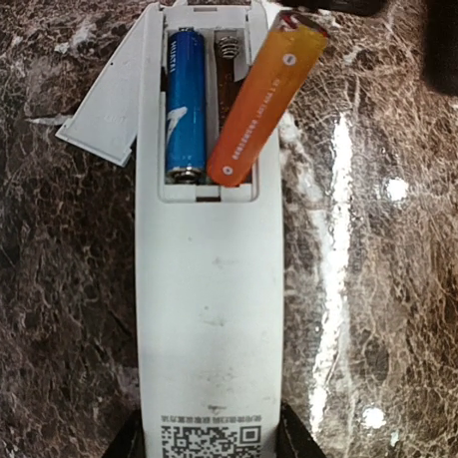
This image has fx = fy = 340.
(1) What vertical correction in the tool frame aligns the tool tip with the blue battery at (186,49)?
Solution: Looks like 0.101 metres up.
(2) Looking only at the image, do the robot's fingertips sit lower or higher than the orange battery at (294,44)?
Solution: In the image, the robot's fingertips appear lower than the orange battery at (294,44).
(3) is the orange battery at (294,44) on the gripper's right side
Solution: Yes
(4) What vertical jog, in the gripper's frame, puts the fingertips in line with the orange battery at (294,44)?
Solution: Estimate: 0.097 metres up.
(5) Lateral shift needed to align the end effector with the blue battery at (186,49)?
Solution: About 0.007 metres to the left, I think.
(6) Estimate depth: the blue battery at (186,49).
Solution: About 0.083 metres.
